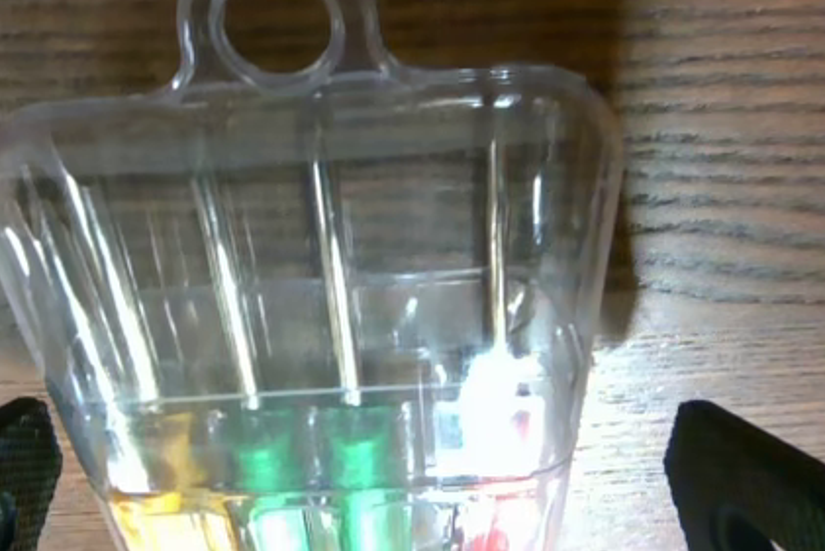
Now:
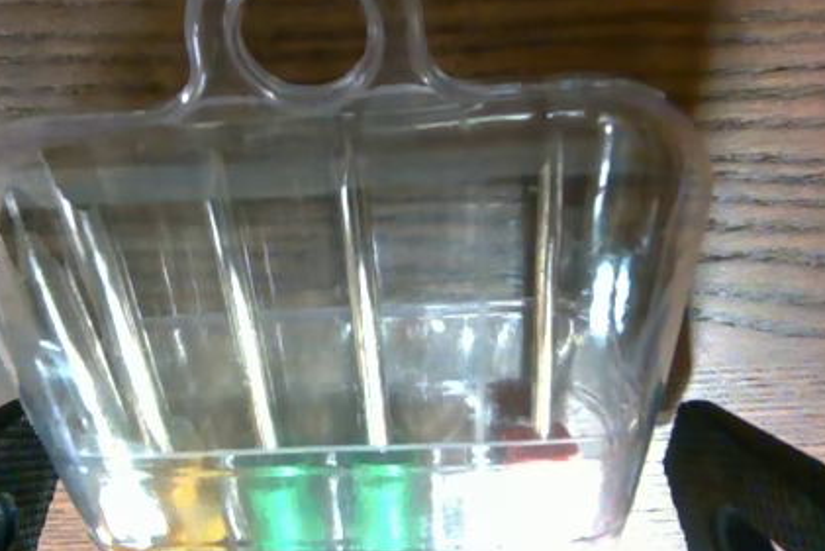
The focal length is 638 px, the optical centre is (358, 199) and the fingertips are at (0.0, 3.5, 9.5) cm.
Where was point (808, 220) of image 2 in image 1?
[727, 194]
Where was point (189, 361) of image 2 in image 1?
[178, 332]
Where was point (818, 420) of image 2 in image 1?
[749, 381]
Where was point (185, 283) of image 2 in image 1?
[175, 260]
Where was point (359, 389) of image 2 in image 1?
[334, 354]
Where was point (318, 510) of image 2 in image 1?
[295, 452]
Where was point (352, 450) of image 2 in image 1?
[326, 393]
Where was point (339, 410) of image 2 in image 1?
[318, 374]
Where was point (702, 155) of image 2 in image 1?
[622, 135]
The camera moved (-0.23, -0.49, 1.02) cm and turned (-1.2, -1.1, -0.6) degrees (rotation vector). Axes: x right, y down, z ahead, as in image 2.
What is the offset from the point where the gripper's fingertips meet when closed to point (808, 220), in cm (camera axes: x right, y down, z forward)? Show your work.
Match in image 1: (727, 194)
Lens distortion: small
Corrected for the turn = (727, 194) rotated by (1.2, 1.1, 0.6) degrees = (744, 184)
Parallax in x = 744 - 808 = -64 px
Pixels from centre = 744 - 358 = 386 px
Depth = (focal length * move right - pixels from centre * move ahead) / parallax = (638 * (-0.23) - 386 * 1.02) / (-64) = (-146.74 - 393.72) / (-64) = -540.46 / (-64) = 8.4 cm
Right of the camera = (x - centre x) * depth / focal length = (808 - 358) * 8.4 / 638 = 5.9 cm
Down from the camera = (y - centre y) * depth / focal length = (220 - 199) * 8.4 / 638 = 0.3 cm
Offset = (right, down, depth) - fingertips = (5.9, 0.3, 8.4) - (0.0, 3.5, 9.5) = (5.9, -3.2, -1.1) cm
Between the fingers? no
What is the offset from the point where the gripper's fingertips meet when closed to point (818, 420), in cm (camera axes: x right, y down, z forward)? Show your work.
Match in image 1: (749, 381)
Lens distortion: small
Corrected for the turn = (749, 381) rotated by (1.2, 1.1, 0.6) degrees = (762, 373)
Parallax in x = 762 - 818 = -56 px
Pixels from centre = 762 - 358 = 404 px
Depth = (focal length * move right - pixels from centre * move ahead) / parallax = (638 * (-0.23) - 404 * 1.02) / (-56) = (-146.74 - 412.08) / (-56) = -558.82 / (-56) = 10.0 cm
Right of the camera = (x - centre x) * depth / focal length = (818 - 358) * 10.0 / 638 = 7.2 cm
Down from the camera = (y - centre y) * depth / focal length = (420 - 199) * 10.0 / 638 = 3.5 cm
Offset = (right, down, depth) - fingertips = (7.2, 3.5, 10.0) - (0.0, 3.5, 9.5) = (7.2, 0.0, 0.5) cm
Between the fingers? no
